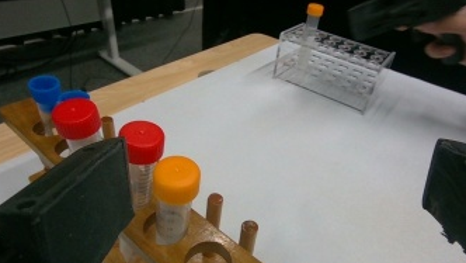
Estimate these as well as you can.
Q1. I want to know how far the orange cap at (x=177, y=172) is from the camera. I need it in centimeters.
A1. 13.3

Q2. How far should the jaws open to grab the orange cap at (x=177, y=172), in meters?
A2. 0.019

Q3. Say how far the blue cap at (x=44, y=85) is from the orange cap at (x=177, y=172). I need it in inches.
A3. 4.7

